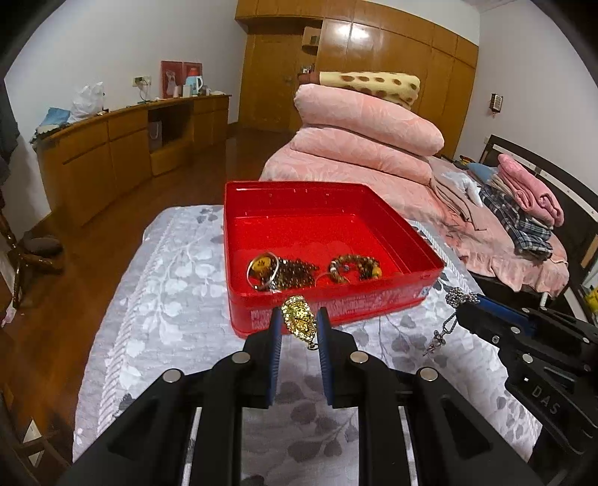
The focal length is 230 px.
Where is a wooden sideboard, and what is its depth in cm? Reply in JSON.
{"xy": [117, 144], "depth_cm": 99.1}
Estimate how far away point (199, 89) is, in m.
1.65
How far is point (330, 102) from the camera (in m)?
0.74
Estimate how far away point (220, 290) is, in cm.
25.3
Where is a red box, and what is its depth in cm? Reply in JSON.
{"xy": [310, 221], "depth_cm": 39.5}
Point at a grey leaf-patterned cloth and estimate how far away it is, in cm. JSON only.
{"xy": [167, 314], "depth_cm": 21.2}
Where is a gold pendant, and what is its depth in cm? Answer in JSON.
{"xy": [299, 319], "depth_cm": 12.0}
